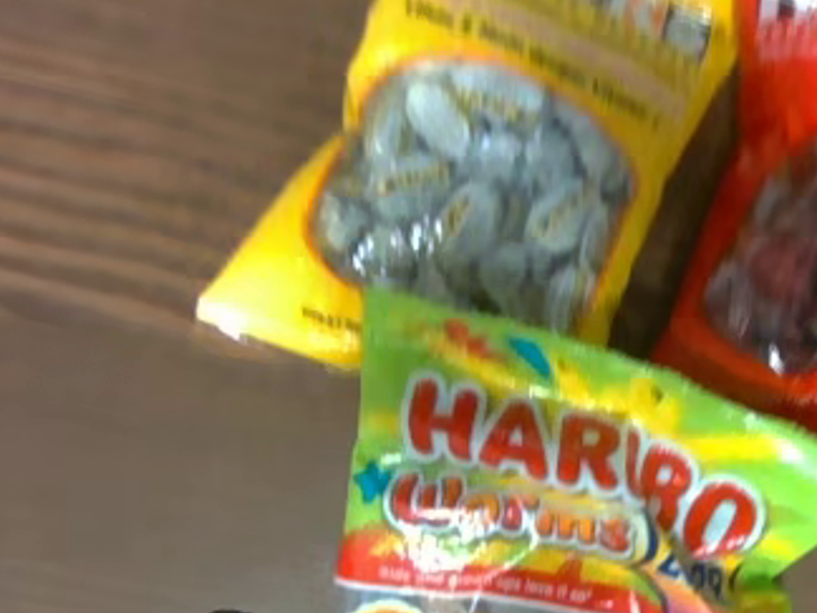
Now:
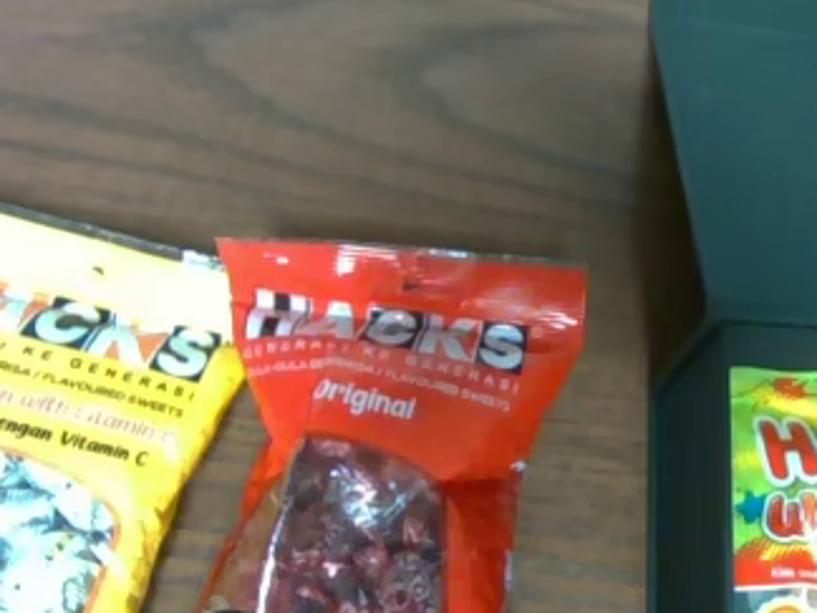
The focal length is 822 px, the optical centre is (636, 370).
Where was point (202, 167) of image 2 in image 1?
out of view
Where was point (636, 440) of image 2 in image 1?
out of view
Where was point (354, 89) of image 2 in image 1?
out of view
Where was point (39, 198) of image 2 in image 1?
out of view
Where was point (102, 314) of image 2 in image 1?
out of view
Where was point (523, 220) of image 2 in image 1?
out of view
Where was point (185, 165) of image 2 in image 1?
out of view
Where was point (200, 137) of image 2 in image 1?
out of view
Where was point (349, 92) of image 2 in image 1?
out of view
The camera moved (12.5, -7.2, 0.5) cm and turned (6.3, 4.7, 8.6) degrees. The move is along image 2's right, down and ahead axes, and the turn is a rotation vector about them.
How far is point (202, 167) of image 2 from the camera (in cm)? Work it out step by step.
Match in image 1: out of view, so can't triangulate
Estimated depth ≈ 29.9 cm
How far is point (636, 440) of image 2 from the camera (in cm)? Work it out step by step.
Match in image 1: out of view, so can't triangulate
Estimated depth ≈ 30.4 cm
